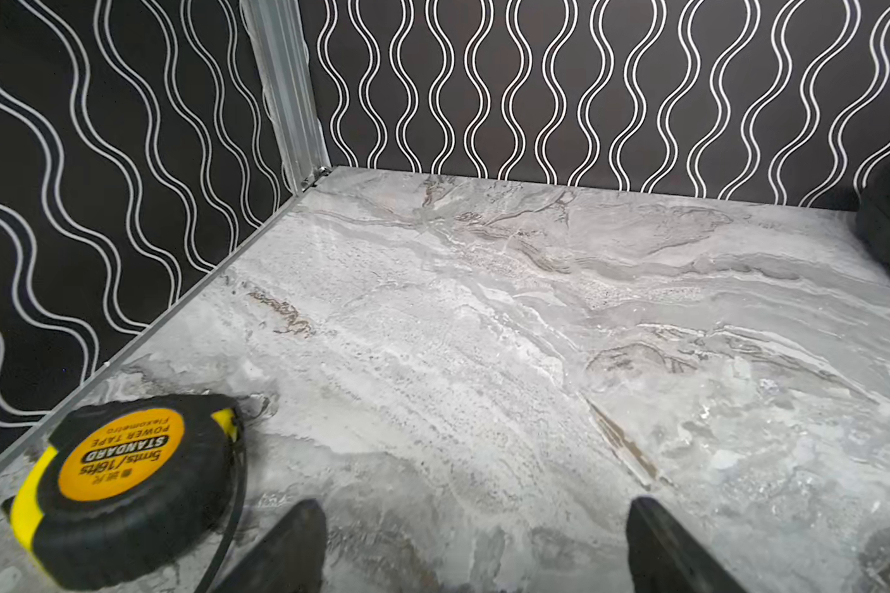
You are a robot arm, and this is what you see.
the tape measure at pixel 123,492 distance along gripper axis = 41 mm.
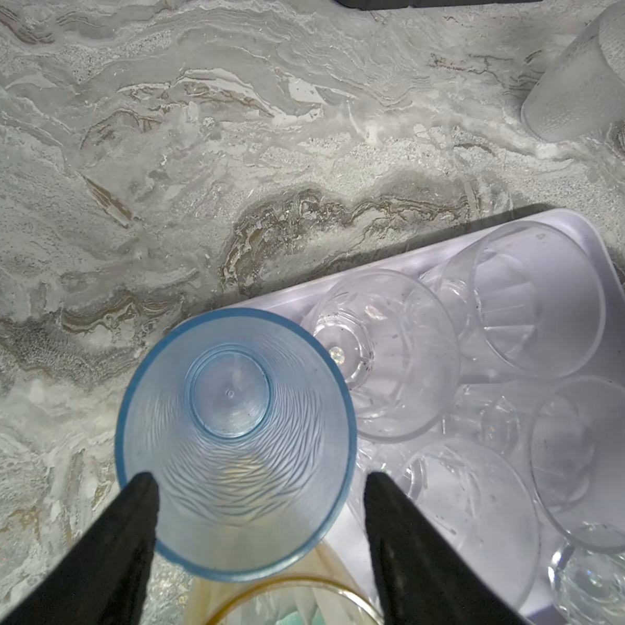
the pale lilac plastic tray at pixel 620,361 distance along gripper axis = 175 mm.
